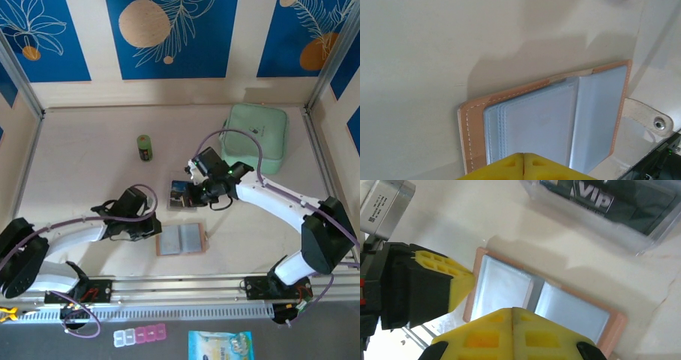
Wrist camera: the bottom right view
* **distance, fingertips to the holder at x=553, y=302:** 10.8 cm.
